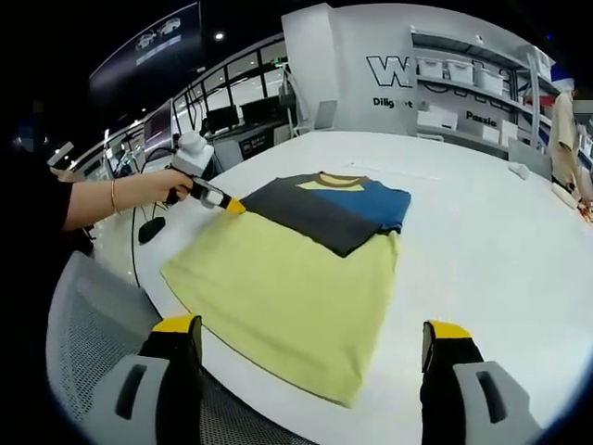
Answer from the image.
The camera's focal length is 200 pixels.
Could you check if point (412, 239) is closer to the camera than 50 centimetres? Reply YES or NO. YES
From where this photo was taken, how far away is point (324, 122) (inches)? 79.1 inches
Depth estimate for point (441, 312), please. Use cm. 17.0 centimetres
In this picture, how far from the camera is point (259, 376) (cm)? 15.0 centimetres
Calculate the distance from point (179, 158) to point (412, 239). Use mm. 420 millimetres
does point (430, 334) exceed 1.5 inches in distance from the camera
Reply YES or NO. YES
